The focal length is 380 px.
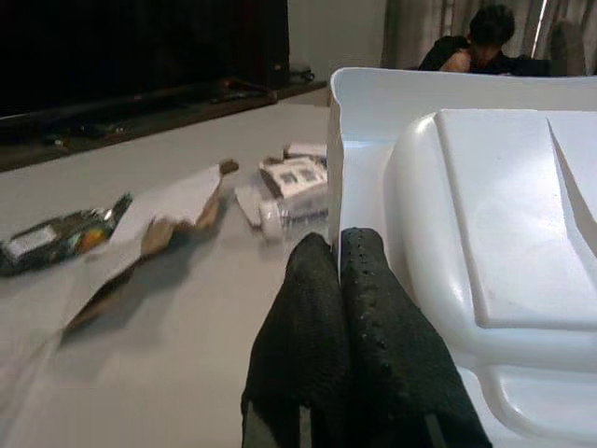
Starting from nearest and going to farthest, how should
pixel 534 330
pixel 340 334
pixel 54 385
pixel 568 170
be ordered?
1. pixel 340 334
2. pixel 534 330
3. pixel 568 170
4. pixel 54 385

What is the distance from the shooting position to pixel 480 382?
9.1 cm

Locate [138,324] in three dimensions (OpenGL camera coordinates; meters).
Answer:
(-0.109, -0.066, -0.248)

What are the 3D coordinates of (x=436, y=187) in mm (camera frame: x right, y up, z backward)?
(39, 11, -111)

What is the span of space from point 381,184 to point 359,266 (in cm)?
6.4

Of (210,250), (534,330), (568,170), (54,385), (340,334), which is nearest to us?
(340,334)

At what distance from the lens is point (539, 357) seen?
0.091 meters

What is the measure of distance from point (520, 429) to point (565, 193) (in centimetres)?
6.7

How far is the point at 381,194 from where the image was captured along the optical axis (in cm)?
12.9

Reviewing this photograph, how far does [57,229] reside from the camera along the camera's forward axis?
0.326 meters

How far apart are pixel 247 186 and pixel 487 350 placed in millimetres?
367

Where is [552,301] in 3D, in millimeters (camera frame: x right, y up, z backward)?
(61, -19, -92)

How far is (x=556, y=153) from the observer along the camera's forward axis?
11.8 cm

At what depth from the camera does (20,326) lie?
244 mm

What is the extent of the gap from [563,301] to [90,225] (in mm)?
361

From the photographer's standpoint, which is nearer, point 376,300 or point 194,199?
point 376,300

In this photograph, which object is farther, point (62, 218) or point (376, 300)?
point (62, 218)

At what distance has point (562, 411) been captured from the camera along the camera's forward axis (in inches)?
3.41

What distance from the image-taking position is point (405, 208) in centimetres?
11.2

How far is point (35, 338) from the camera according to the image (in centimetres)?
23.3

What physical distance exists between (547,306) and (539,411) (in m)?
0.024

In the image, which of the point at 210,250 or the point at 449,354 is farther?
the point at 210,250
